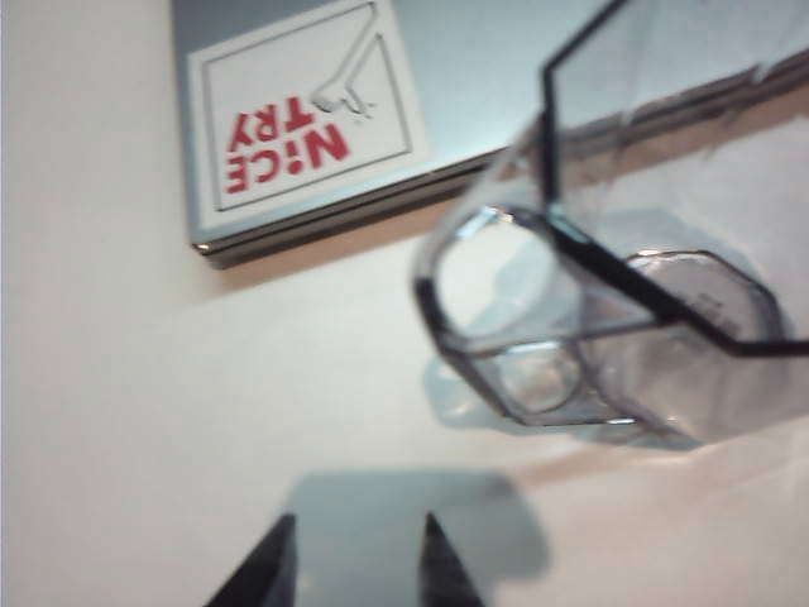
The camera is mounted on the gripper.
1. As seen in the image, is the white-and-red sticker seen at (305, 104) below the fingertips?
No.
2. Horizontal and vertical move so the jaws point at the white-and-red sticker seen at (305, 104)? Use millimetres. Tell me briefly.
You'd go 35 mm left and 39 mm up.
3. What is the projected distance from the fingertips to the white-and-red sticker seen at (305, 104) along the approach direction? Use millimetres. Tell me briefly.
168 mm in the pointing direction.
